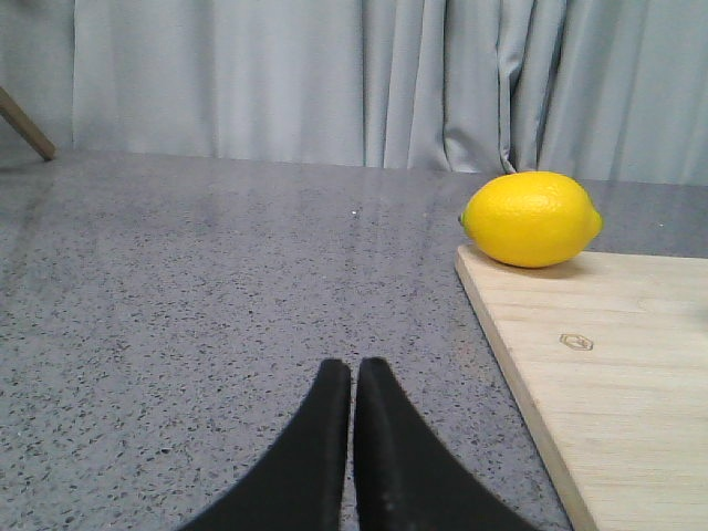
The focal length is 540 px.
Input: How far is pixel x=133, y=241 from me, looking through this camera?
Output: 0.437 m
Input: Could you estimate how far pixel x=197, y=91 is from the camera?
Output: 0.691 m
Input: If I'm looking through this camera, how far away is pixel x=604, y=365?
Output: 0.278 m
